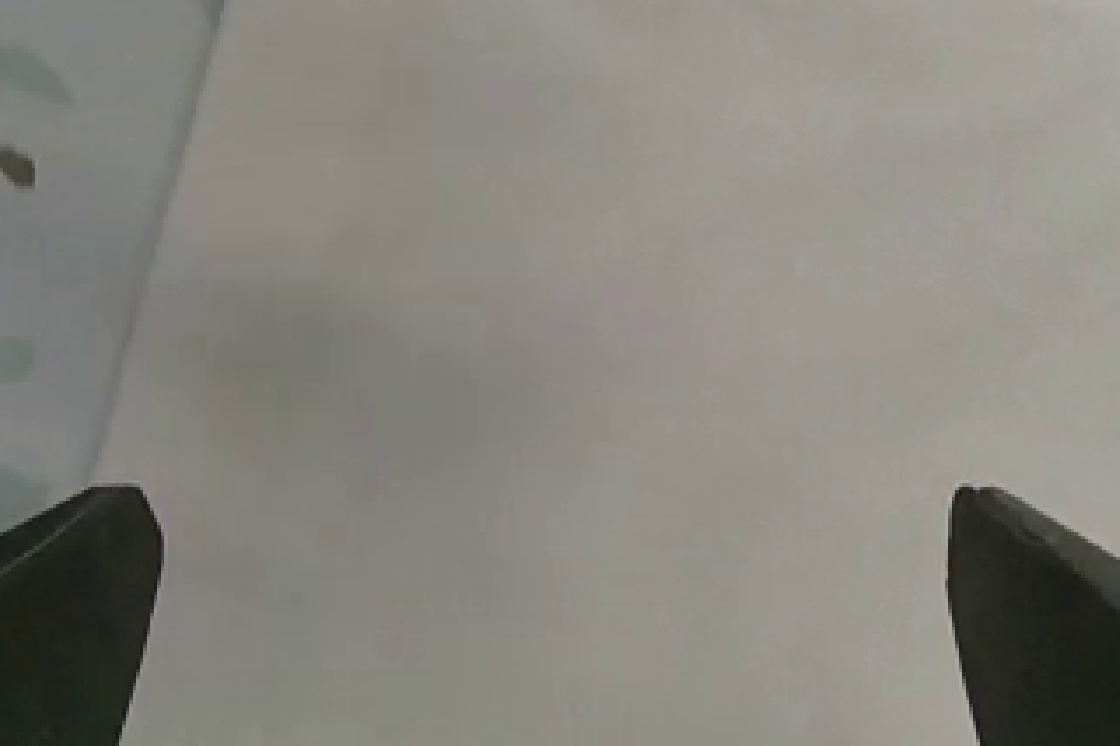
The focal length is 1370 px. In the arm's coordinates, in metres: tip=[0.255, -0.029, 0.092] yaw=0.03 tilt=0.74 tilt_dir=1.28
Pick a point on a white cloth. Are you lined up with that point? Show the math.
White cloth: at (890, 12)
Where the gripper would land if lowered vertically: (421, 354)
Error right in the image: about 0.086 m
Error up in the image: about 0.059 m
Image right, in the arm's axes = (cos(yaw), sin(yaw)) = (cos(0.03), sin(0.03)) = (1.000, 0.030)
Image up, in the arm's axes = (-sin(yaw), cos(yaw)) = (-0.030, 1.000)
Move = error right * image right + error up * image up = 0.086 * (1.000, 0.030) + 0.059 * (-0.030, 1.000) = (0.084, 0.062) m
Target = tip + move = (0.255, -0.029) + (0.084, 0.062) = (0.339, 0.033) m
Distance to move = sqrt(0.084^2 + 0.062^2) = 0.104 m
Lined up (within 0.02 m)? 0.104 >= 0.02, so no
